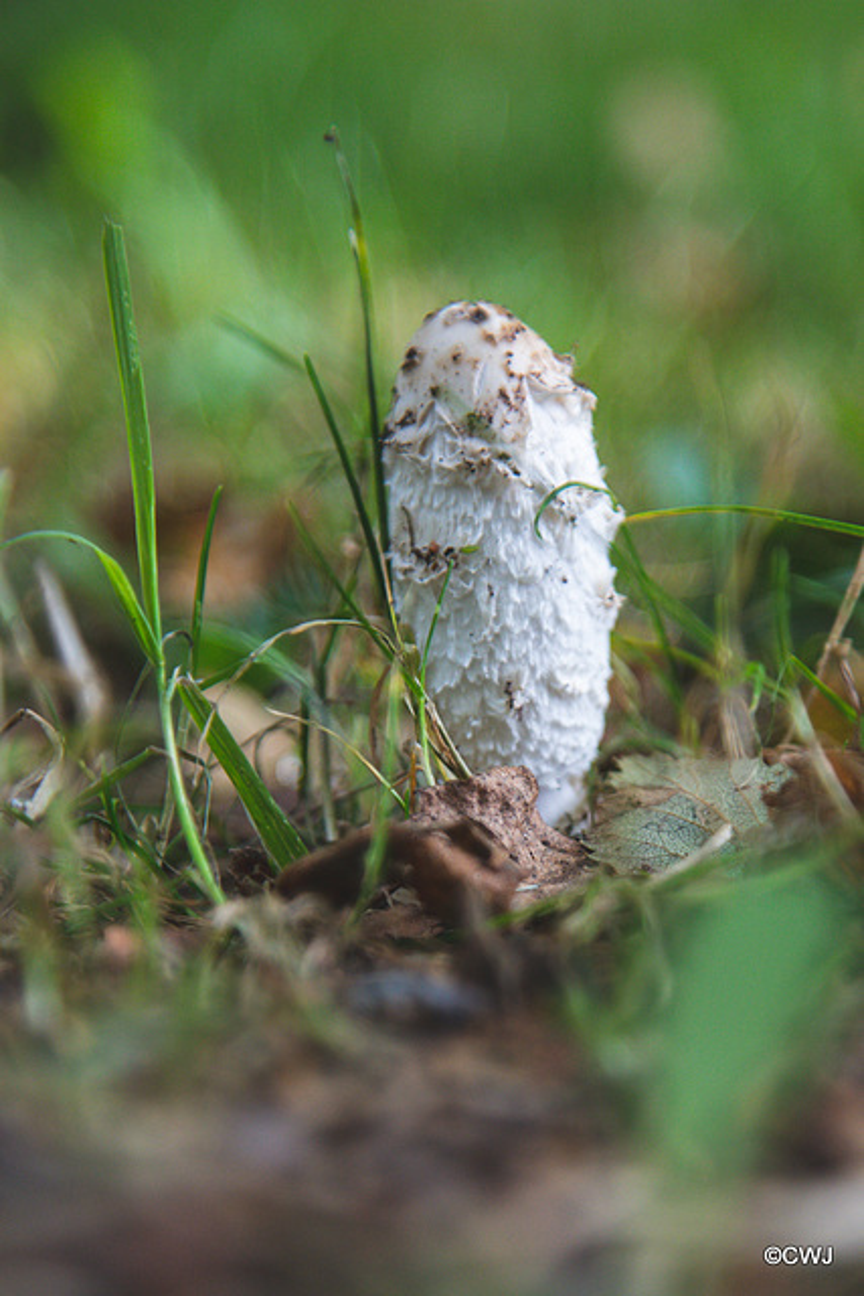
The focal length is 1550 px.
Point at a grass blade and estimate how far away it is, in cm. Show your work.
Location: (367, 331)
Opposite edges: (334, 128), (387, 549)
Size in the image = √((387 - 334)² + (549 - 128)²) = 424 px
Actual size ≈ 7.9 cm
Depth = focal length · actual size / size in the image = 1550 · 7.9 / 424 = 28.9 cm
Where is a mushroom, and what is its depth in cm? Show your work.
Location: (492, 545)
Opposite edges: (464, 302), (549, 821)
Size in the image = √((549 - 464)² + (821 - 302)²) = 526 px
Actual size ≈ 9.6 cm
Depth = focal length · actual size / size in the image = 1550 · 9.6 / 526 = 28.3 cm
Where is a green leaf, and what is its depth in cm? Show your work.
Location: (678, 808)
Opposite edges: (589, 837), (788, 772)
Size in the image = √((788 - 589)² + (837 - 772)²) = 209 px
Actual size ≈ 3.7 cm
Depth = focal length · actual size / size in the image = 1550 · 3.7 / 209 = 27.4 cm
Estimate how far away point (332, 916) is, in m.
0.25
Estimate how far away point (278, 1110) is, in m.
0.20
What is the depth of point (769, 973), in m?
0.20
